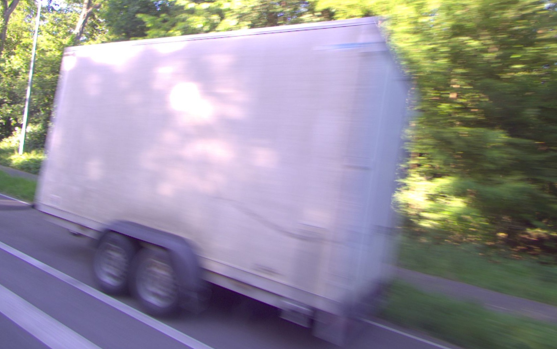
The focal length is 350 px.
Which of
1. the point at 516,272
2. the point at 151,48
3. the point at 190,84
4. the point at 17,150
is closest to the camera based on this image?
the point at 190,84

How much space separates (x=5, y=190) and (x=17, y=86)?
55.7ft

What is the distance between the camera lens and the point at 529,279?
22.8 feet

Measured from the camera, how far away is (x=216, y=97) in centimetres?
357

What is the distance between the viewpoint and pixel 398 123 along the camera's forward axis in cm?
368

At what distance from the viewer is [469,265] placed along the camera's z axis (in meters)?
7.50

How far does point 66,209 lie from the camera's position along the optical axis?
4617 millimetres

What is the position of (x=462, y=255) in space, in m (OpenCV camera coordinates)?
(4.18, 1.77, 7.99)

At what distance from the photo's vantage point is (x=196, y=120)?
12.1 ft

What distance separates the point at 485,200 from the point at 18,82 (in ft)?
87.2

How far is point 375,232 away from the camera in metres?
3.33

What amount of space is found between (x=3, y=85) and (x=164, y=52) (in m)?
24.6

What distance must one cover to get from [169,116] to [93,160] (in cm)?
137

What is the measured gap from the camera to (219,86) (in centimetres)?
354

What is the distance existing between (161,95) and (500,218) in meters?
9.24

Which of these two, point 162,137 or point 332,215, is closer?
point 332,215

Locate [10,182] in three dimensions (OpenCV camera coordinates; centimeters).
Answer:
(-833, 23, 1082)

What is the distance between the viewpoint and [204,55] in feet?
12.2

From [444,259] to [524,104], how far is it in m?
3.86

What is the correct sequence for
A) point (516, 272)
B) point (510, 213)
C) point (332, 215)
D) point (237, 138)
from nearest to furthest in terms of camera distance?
point (332, 215) → point (237, 138) → point (516, 272) → point (510, 213)

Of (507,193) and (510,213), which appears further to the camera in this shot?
(510,213)

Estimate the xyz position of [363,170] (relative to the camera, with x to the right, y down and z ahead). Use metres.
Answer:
(0.65, -0.03, 2.71)

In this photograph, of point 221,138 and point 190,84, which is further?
point 190,84
